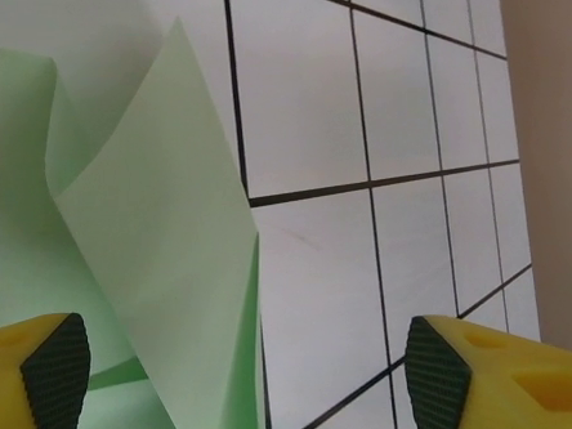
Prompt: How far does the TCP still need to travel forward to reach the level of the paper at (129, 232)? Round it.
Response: ~0.07 metres

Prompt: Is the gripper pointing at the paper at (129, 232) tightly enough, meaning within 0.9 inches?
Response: No

